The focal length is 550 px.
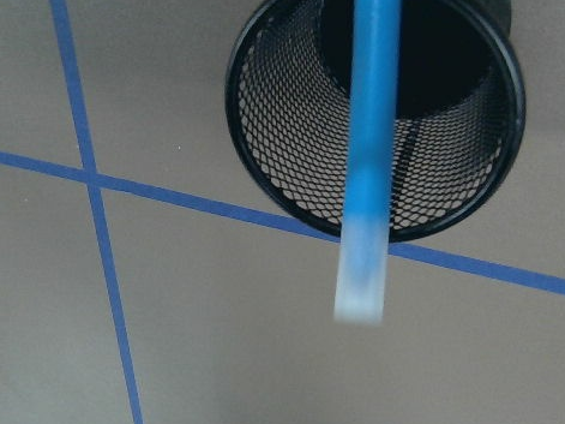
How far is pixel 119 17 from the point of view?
28.8 cm

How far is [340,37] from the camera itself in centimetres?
25.4

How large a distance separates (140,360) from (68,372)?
9.7cm

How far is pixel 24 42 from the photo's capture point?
31.5cm

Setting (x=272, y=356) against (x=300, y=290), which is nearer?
(x=300, y=290)

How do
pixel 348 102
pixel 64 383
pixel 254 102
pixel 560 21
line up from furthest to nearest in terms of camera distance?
pixel 64 383, pixel 348 102, pixel 560 21, pixel 254 102

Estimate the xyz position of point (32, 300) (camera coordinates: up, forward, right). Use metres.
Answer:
(-0.074, 0.455, -0.209)

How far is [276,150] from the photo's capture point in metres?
0.21

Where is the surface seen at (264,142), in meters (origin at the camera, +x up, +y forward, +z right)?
(0.025, 0.200, -0.007)

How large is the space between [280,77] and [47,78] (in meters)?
0.18

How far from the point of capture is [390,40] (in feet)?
0.56

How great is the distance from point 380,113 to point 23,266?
358mm

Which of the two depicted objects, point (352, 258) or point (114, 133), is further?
point (114, 133)

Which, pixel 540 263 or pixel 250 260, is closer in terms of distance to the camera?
pixel 540 263

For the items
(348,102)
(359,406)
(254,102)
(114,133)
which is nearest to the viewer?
(254,102)

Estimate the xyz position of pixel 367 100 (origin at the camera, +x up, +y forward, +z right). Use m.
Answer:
(0.034, 0.173, 0.026)

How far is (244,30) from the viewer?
0.563 ft

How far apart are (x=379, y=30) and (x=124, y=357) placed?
0.38 meters

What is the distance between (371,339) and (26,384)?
378 millimetres

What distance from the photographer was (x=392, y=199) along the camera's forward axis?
205mm

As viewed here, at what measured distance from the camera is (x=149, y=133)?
322 millimetres

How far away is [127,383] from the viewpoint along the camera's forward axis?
18.86 inches

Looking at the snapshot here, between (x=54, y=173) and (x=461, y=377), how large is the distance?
29.3 cm
